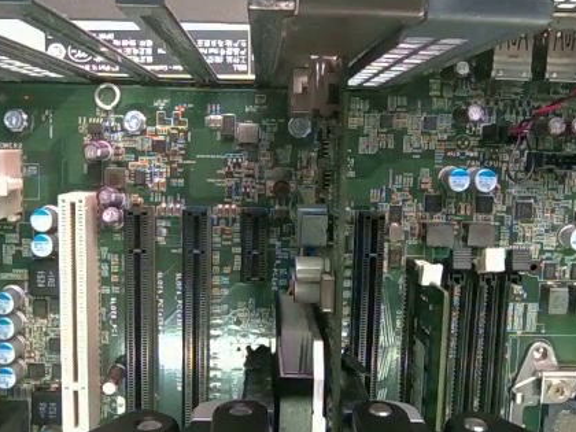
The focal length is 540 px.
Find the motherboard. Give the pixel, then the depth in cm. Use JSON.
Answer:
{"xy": [248, 158], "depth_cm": 19.2}

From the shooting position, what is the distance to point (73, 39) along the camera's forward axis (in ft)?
0.369

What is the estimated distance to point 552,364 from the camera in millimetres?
206

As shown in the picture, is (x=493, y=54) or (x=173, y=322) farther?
(x=173, y=322)

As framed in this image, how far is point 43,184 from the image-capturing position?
0.189 metres

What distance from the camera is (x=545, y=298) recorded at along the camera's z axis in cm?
20.3

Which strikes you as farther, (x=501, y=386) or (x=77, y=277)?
(x=501, y=386)

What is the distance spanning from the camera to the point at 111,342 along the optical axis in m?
0.197

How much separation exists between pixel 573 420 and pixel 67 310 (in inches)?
7.52

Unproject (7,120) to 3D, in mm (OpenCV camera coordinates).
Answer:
(-99, -34, 185)

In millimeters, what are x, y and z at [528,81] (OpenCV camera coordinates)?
(85, -48, 191)

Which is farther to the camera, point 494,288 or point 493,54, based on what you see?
point 494,288

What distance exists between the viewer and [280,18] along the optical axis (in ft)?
0.292

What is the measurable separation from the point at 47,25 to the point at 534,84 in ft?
0.533

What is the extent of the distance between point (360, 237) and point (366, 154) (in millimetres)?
30

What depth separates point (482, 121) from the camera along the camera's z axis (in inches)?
7.35

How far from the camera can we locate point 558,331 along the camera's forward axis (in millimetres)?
205

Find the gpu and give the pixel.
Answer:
(301, 375)
